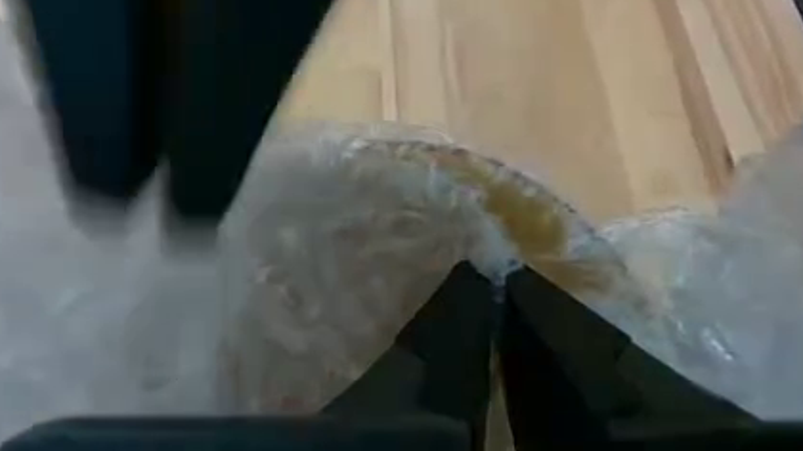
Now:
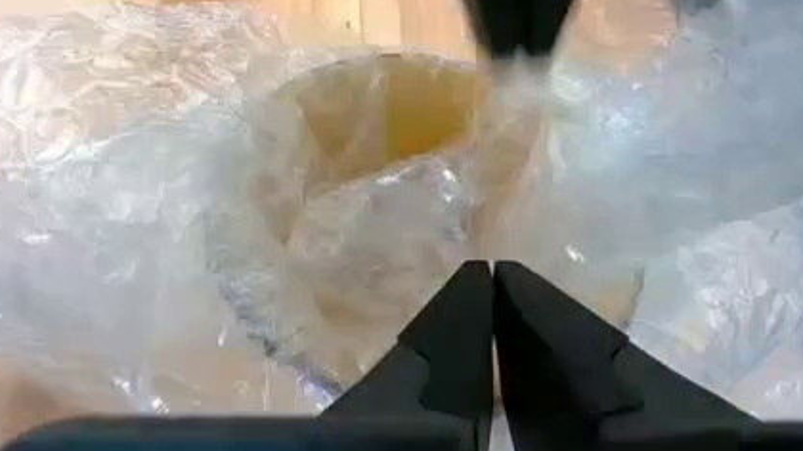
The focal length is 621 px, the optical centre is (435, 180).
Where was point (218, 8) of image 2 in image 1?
out of view
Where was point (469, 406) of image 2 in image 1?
on the gripper
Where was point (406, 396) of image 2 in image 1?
on the gripper
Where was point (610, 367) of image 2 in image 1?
on the gripper
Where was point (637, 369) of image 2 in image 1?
on the gripper
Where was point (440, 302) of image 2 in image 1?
on the gripper
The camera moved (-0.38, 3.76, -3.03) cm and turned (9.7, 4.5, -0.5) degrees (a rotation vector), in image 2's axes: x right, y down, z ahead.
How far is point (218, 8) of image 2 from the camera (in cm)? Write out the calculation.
Match in image 1: out of view, so can't triangulate
Depth by eye ≈ 31.4 cm
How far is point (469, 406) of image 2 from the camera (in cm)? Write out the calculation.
Match in image 1: it moves with the camera, so can't triangulate
Depth by eye ≈ 6.1 cm
